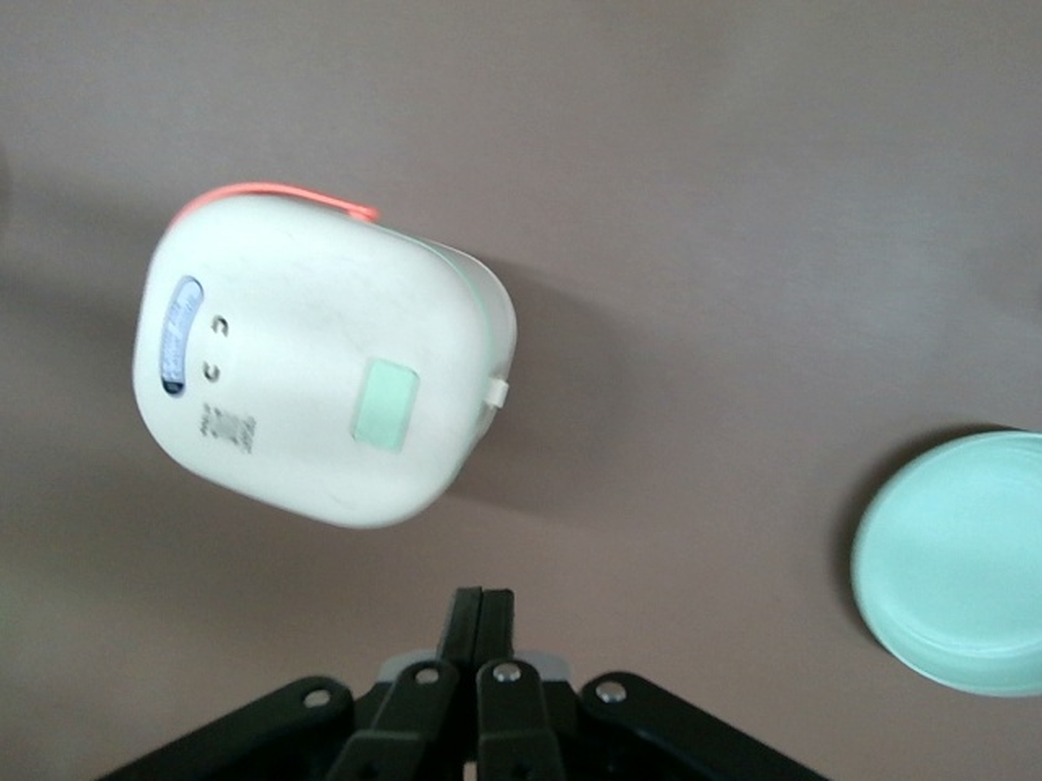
(1) narrower than 5.3 centimetres, the small pale green rectangle? Return JSON.
Solution: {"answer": true}
(2) Seen from the camera, which is farther off, the whole lid or the oval panel? Return JSON.
Solution: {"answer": "whole lid"}
(3) Find the depth of the small pale green rectangle. In centimeters, please. Return JSON.
Solution: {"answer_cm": 31.4}
(4) What is the longest dimension of the small pale green rectangle? In centimeters, please. Return JSON.
Solution: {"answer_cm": 4.4}
(5) How far from the small pale green rectangle located at [388, 401] is the whole lid located at [961, 562]? In centimeters, please. Return JSON.
Solution: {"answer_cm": 43.1}
